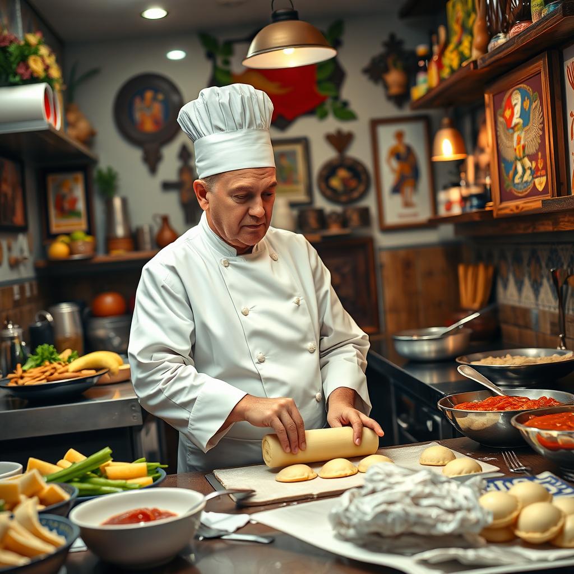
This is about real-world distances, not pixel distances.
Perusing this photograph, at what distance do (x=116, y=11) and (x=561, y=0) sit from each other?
2829mm

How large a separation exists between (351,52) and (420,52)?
0.72 meters

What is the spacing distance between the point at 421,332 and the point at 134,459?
1.54 m

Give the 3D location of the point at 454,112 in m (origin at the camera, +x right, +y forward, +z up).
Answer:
(1.06, 4.45, 1.10)

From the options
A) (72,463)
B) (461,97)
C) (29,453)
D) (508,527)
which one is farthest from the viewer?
(461,97)

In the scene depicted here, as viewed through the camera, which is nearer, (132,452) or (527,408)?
(527,408)

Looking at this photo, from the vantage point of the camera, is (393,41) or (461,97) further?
(393,41)

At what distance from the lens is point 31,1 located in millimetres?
3881

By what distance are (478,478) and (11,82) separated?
2.63 m

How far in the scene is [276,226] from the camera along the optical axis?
4.48 m

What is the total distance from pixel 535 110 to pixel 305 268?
45.6 inches

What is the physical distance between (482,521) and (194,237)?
3.97 ft

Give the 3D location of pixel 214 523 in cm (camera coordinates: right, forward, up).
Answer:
(-13, 131, -44)

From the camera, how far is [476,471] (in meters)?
1.45

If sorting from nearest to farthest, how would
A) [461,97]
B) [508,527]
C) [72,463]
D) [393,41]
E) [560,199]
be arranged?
[508,527] → [72,463] → [560,199] → [461,97] → [393,41]

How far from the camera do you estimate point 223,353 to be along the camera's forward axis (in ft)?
6.14

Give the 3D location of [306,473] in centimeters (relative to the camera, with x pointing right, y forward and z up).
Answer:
(4, 153, -40)

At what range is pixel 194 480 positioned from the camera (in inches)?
64.1

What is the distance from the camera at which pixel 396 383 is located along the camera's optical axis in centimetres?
321

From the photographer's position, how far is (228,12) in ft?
14.4

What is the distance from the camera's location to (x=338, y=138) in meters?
4.74

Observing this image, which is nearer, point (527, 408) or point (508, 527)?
point (508, 527)

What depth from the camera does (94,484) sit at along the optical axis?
4.62 ft
